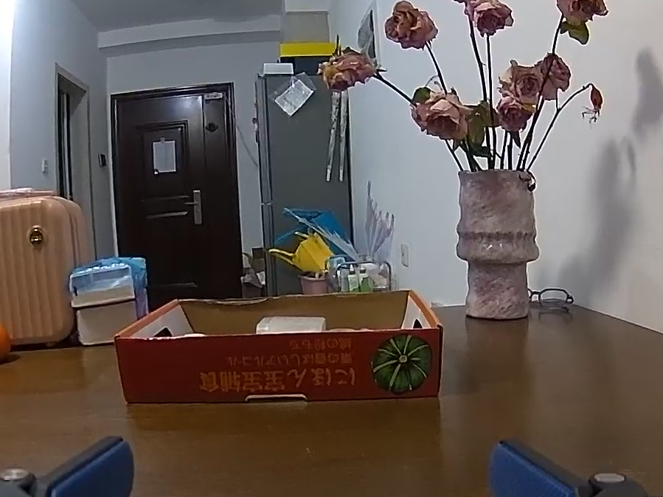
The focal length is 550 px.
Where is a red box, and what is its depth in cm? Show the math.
Position in the image: (279, 363)
Edges: (115, 350), (442, 344)
Size in the image = sqrt((442 - 115)^2 + (350 - 344)^2) = 327 px
Real size ≈ 32.1 cm
Distance from the camera = focal length * real size / size in the image = 550 * 32.1 / 327 = 54.0 cm
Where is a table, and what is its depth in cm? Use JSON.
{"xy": [385, 445], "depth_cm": 43.1}
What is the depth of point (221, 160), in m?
4.959
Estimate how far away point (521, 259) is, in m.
0.824
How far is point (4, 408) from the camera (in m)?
0.539
